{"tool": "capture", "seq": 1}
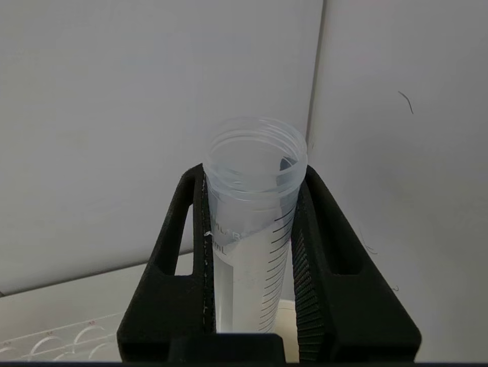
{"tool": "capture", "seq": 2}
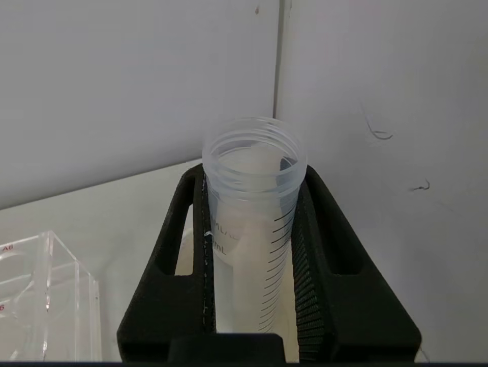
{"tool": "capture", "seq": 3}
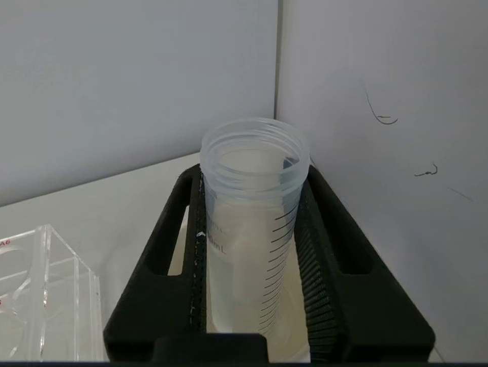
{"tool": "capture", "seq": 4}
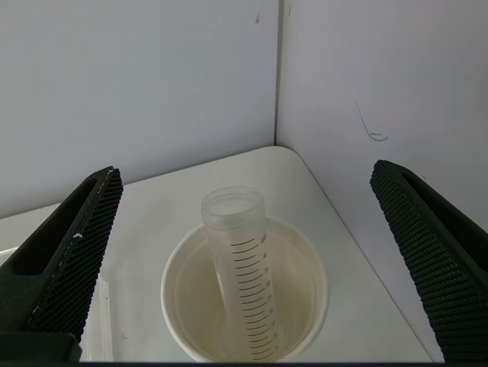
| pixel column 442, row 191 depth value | 6.4 inches |
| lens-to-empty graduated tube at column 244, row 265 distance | 6.7 inches |
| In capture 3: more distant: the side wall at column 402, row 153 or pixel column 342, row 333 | The side wall at column 402, row 153 |
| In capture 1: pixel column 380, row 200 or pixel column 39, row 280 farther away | Pixel column 39, row 280 |
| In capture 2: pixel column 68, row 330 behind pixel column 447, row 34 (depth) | 2.2 inches |
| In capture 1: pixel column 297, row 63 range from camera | 12.2 inches |
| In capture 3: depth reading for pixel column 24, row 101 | 9.4 inches |
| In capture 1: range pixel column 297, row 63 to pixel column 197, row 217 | 8.9 inches |
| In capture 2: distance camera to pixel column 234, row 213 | 4.3 inches |
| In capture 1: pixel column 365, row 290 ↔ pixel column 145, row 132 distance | 10.1 inches |
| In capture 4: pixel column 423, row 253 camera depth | 3.8 inches |
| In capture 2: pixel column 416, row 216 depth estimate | 7.1 inches |
